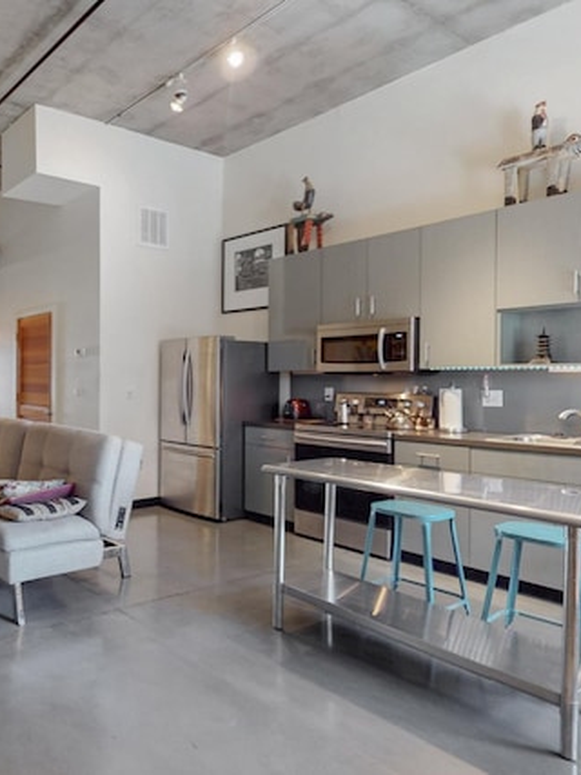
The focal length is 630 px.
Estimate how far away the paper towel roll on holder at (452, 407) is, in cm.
448.0
